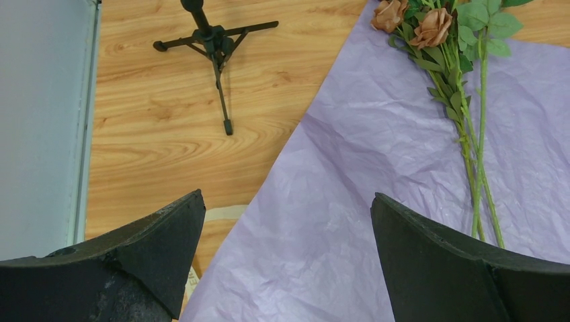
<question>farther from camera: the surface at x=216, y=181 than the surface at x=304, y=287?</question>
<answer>yes</answer>
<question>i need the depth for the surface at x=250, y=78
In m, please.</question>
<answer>0.428</answer>
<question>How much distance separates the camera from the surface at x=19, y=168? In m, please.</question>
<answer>0.361</answer>
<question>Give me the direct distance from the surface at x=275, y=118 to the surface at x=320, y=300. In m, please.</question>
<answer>0.238</answer>
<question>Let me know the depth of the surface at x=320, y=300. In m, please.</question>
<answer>0.295</answer>
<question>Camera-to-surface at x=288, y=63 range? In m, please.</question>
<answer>0.430</answer>
